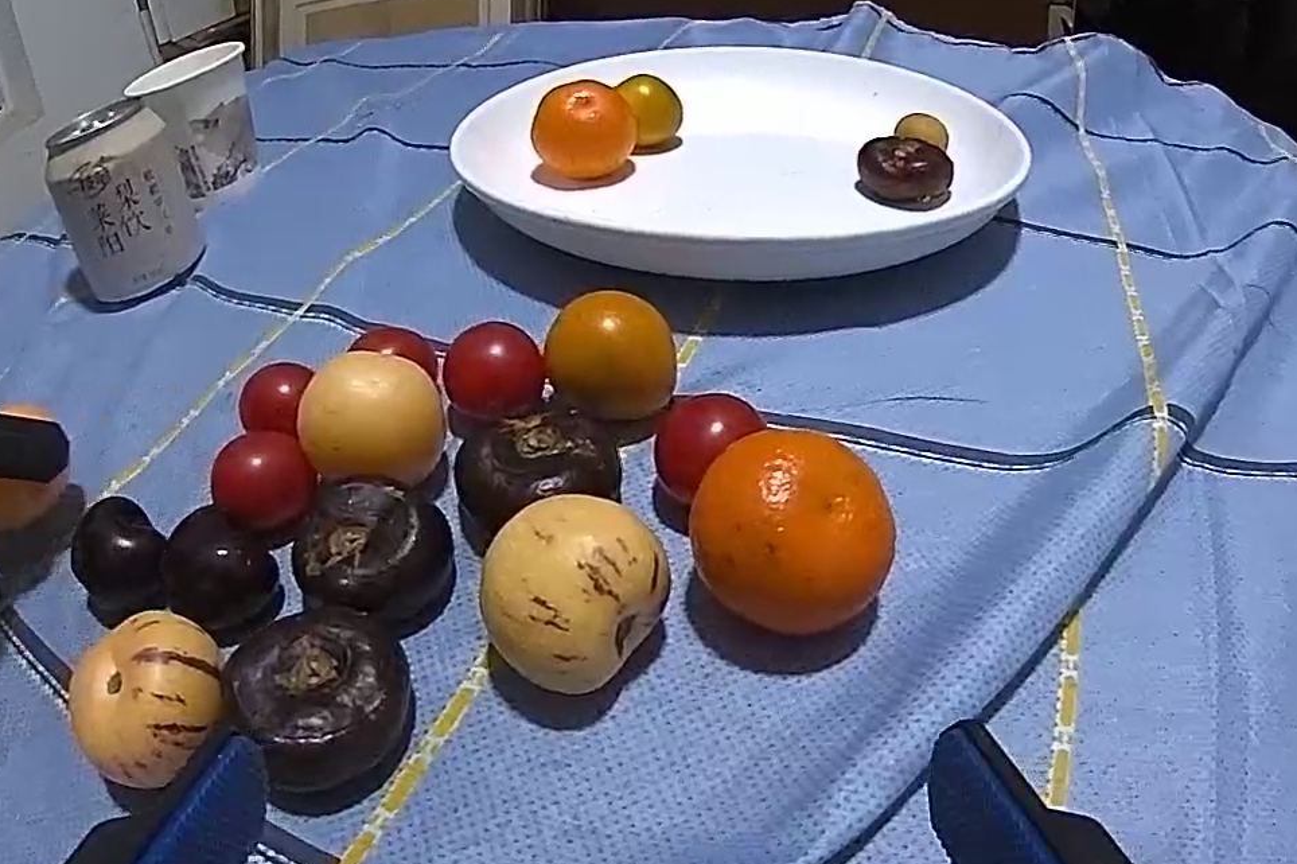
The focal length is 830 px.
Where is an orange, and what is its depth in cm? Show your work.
Location: (793, 520)
Opposite edges: (701, 481), (884, 581)
Size in the image = √((884 - 701)² + (581 - 481)²) = 209 px
Real size ≈ 4.5 cm
Distance from the camera = focal length · real size / size in the image = 830 · 4.5 / 209 = 17.9 cm
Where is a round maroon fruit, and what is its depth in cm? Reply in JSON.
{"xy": [494, 362], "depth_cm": 23.4}
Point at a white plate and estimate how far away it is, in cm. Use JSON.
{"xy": [755, 191], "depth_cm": 34.1}
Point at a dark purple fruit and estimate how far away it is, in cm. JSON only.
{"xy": [904, 174], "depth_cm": 30.9}
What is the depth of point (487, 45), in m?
0.61
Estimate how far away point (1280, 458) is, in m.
0.20
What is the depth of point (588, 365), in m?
0.23
